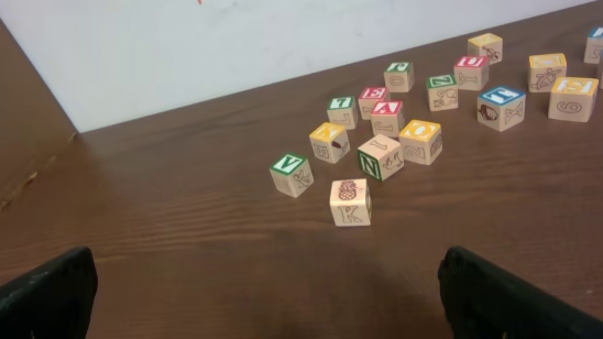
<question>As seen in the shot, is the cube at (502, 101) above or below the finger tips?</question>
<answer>Above</answer>
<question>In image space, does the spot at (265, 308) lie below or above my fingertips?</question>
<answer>Below</answer>
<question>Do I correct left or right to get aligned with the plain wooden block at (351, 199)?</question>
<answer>Right</answer>
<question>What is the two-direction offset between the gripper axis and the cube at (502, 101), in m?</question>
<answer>Right: 0.227 m / down: 0.043 m</answer>
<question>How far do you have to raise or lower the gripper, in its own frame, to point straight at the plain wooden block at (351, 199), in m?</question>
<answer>Down: 0.102 m</answer>
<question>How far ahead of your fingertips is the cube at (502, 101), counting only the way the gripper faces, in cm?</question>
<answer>Approx. 25.1 cm</answer>
